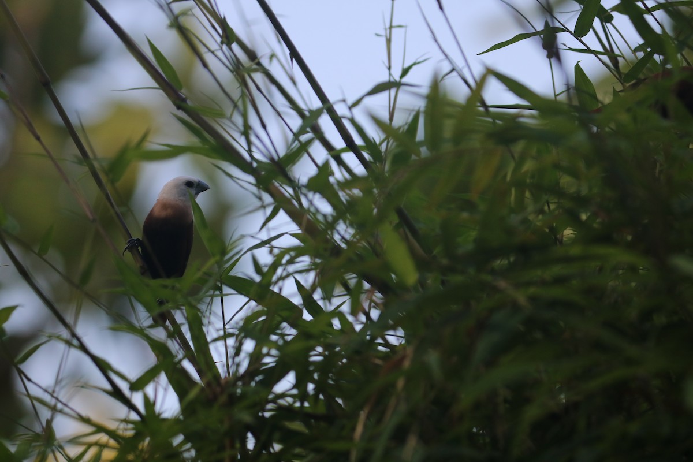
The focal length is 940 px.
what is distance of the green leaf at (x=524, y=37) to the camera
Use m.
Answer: 0.685 m or so.
